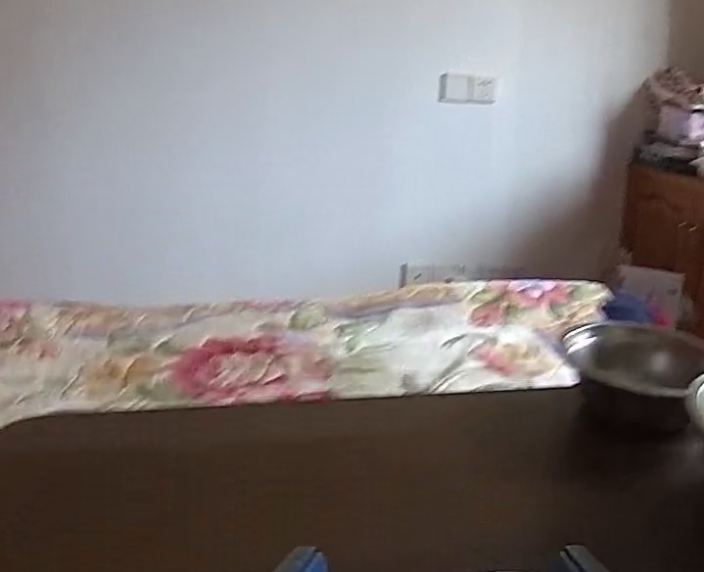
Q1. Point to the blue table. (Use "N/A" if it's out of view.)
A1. N/A

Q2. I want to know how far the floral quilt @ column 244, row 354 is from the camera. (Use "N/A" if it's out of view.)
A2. 125 centimeters

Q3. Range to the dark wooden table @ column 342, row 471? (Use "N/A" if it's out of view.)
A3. 42 centimeters

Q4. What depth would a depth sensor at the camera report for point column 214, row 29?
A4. 199 centimeters

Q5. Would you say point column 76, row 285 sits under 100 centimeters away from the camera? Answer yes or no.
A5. no

